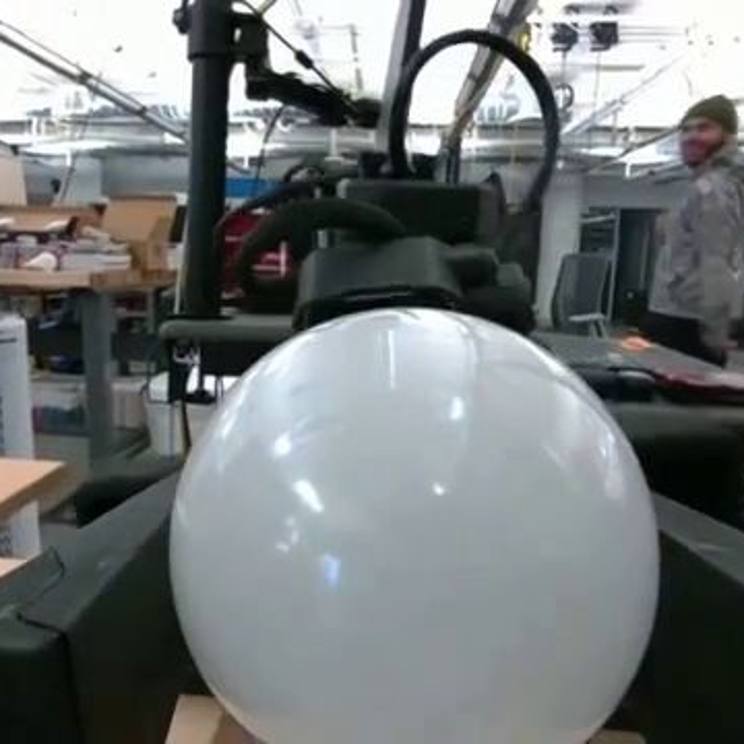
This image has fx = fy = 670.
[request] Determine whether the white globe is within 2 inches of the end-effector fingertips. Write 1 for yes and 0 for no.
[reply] 1
